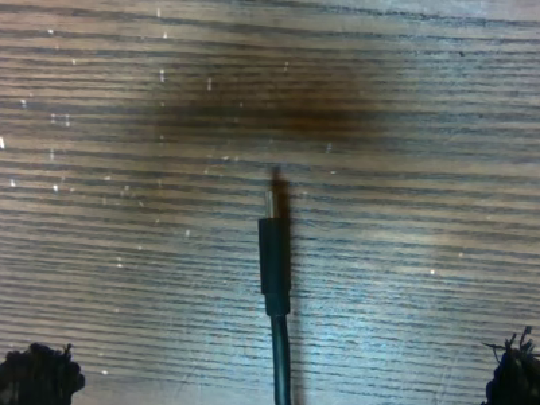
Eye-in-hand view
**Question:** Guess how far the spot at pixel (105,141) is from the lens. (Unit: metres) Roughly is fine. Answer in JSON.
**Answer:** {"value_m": 0.13}

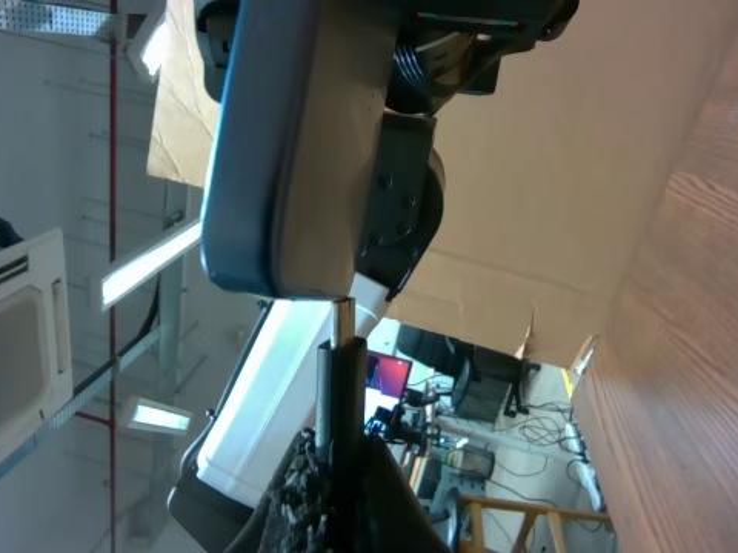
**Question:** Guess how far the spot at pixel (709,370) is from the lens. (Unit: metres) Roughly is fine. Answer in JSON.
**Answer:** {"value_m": 0.54}

